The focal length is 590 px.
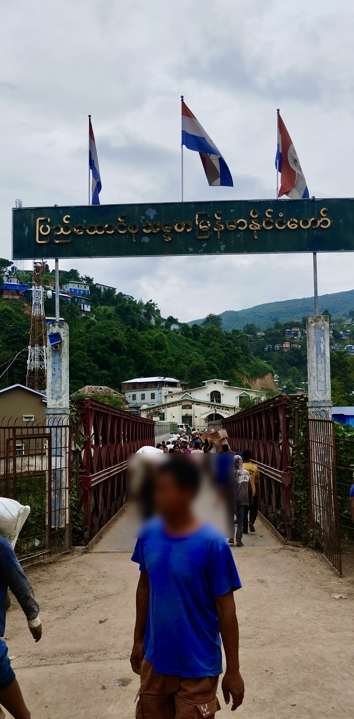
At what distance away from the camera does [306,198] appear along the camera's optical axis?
33.9ft

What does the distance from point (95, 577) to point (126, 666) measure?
3011mm

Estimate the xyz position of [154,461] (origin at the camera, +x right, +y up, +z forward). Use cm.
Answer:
(-10, -47, 271)

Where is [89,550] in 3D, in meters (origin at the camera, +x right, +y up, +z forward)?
(-1.40, -3.04, 9.37)

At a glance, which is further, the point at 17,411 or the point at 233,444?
the point at 17,411

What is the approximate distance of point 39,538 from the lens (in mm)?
8492

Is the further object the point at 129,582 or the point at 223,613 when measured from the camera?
the point at 129,582

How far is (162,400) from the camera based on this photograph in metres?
75.6

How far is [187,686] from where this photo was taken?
2.58 metres

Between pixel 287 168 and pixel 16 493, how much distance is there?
298 inches

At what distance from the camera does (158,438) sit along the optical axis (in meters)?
36.7

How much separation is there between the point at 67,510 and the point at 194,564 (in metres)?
6.76

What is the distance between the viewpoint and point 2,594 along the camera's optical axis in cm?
337

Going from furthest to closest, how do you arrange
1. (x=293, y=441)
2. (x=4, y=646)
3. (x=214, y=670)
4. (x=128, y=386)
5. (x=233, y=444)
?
(x=128, y=386) → (x=233, y=444) → (x=293, y=441) → (x=4, y=646) → (x=214, y=670)

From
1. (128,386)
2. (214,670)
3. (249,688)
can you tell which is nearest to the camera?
(214,670)

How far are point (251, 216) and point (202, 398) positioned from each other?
64.3 meters

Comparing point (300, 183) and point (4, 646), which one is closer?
point (4, 646)

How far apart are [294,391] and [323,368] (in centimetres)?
6096

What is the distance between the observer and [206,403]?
2640 inches

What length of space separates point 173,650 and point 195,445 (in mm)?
14144

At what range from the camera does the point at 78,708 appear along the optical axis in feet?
13.4

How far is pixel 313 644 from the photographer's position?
5062 mm

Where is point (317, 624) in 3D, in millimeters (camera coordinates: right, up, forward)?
(1349, -2541, 5617)
